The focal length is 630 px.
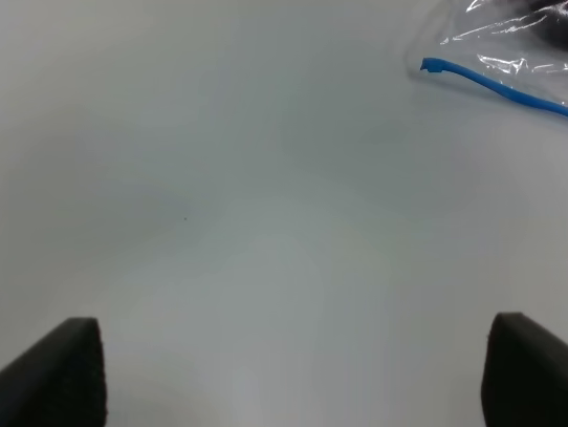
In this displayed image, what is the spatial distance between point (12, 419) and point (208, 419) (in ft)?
0.999

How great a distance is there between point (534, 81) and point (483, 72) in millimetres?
44

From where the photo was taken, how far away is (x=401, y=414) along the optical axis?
0.385 meters

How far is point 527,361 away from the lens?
0.106m

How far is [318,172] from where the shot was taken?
0.487 metres

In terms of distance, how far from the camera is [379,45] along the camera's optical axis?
57.2 centimetres

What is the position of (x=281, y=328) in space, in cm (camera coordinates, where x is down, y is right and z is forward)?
(7.5, -0.2, 41.2)

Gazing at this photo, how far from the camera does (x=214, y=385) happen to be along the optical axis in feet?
1.273

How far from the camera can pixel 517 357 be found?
10.9 cm

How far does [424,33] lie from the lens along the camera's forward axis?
0.586 metres

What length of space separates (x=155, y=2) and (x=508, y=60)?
320 mm

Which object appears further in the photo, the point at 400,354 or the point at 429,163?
the point at 429,163

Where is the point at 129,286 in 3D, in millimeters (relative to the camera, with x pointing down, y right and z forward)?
(48, -102, 421)

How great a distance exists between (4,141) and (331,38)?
0.945 feet

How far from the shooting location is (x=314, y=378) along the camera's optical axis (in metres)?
0.395

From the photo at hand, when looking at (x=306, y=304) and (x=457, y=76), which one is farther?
(x=457, y=76)

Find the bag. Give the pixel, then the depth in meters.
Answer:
(529, 2), 0.594 meters
